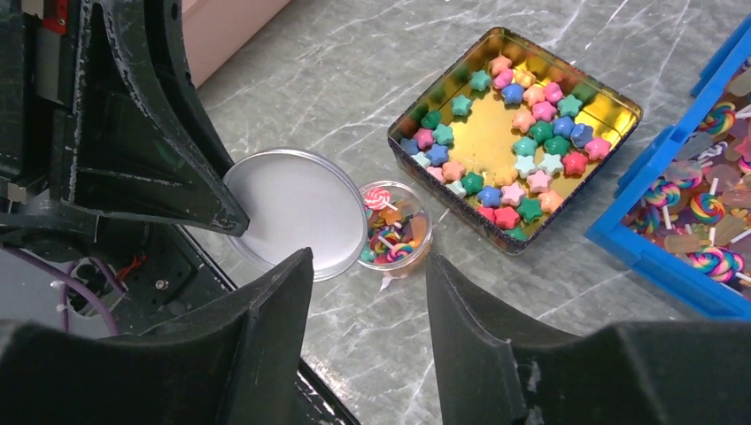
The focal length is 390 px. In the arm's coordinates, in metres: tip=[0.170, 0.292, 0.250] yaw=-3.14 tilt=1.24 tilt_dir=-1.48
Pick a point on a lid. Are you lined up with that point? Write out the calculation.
Lid: at (296, 192)
Where the gripper would land if it went straight down: (436, 316)
Gap right in the image ≈ -0.052 m
Gap up in the image ≈ 0.048 m
Image right, in the arm's axes = (cos(yaw), sin(yaw)) = (cos(-3.14), sin(-3.14)) = (-1.000, -0.002)
Image up, in the arm's axes = (-sin(yaw), cos(yaw)) = (0.002, -1.000)
Move = gap right · image right + gap up · image up = -0.052 · (-1.000, -0.002) + 0.048 · (0.002, -1.000) = (0.052, -0.048) m
New position = tip + move = (0.170, 0.292) + (0.052, -0.048) = (0.222, 0.244) m
Distance to move = √(0.052² + (-0.048)²) = 0.071 m
Lined up (within 0.02 m)? 0.071 ≥ 0.02, so no
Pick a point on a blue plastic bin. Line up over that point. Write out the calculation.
Blue plastic bin: at (705, 294)
Where the gripper would land if it went straight down: (436, 316)
Gap right in the image ≈ 0.205 m
Gap up in the image ≈ 0.008 m
Image right, in the arm's axes = (cos(yaw), sin(yaw)) = (cos(-3.14), sin(-3.14)) = (-1.000, -0.002)
Image up, in the arm's axes = (-sin(yaw), cos(yaw)) = (0.002, -1.000)
Move = gap right · image right + gap up · image up = 0.205 · (-1.000, -0.002) + 0.008 · (0.002, -1.000) = (-0.205, -0.008) m
New position = tip + move = (0.170, 0.292) + (-0.205, -0.008) = (-0.035, 0.284) m
Distance to move = √((-0.205)² + (-0.008)²) = 0.205 m
Lined up already (within 0.02 m)? 0.205 ≥ 0.02, so no
